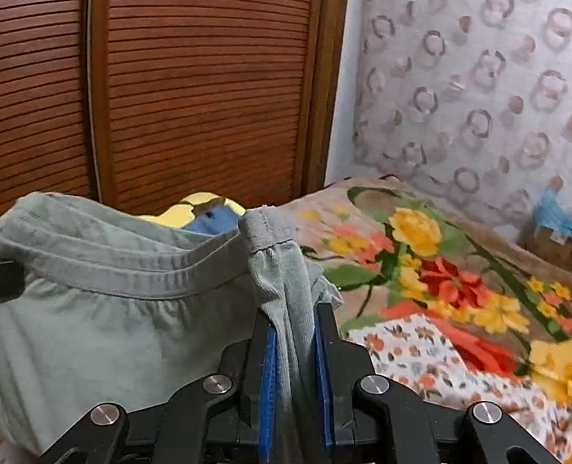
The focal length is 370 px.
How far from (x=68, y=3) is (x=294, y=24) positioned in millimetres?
666

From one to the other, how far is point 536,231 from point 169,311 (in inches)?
68.52

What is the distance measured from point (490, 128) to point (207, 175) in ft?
4.732

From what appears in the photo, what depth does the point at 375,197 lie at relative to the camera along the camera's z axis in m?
1.262

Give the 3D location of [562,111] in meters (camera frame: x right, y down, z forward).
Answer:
(1.302, -0.568, 1.348)

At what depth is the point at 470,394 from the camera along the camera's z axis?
0.571 metres

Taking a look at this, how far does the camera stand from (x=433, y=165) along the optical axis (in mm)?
1915

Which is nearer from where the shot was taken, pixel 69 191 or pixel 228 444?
pixel 228 444

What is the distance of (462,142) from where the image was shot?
69.38 inches

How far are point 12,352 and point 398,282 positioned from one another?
0.886 metres

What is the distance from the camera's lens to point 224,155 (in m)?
1.021

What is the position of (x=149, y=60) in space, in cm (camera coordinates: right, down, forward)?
(-30.0, -37.4, 72.1)

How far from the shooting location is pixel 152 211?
35.52 inches

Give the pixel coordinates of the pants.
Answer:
(107, 326)

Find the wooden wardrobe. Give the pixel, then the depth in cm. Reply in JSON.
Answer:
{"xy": [59, 24], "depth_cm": 53.7}

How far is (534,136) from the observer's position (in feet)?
4.875

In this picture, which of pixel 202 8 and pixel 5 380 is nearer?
pixel 5 380

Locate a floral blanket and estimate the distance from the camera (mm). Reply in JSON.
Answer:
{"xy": [504, 291], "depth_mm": 926}

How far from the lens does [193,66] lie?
81.7cm

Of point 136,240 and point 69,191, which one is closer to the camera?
point 136,240
